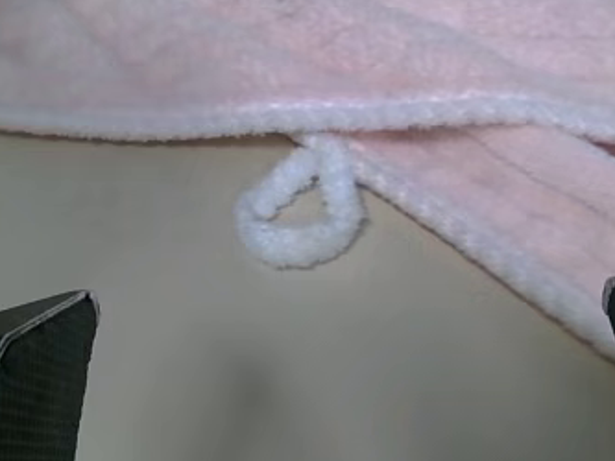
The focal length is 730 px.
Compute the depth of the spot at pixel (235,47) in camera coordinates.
roughly 21.6cm
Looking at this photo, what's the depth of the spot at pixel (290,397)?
roughly 14.9cm
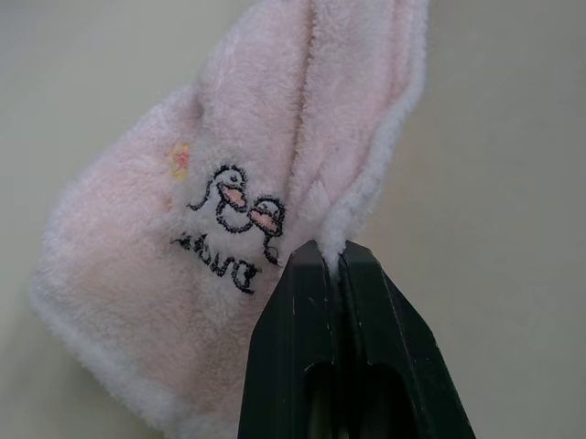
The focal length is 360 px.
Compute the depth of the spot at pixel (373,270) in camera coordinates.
roughly 7.5cm
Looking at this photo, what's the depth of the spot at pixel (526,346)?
roughly 10.1cm
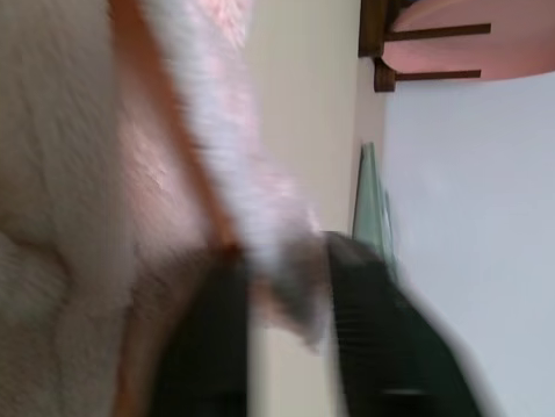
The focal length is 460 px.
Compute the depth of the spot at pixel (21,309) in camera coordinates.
roughly 6.3cm
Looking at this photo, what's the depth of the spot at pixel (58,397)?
roughly 7.1cm
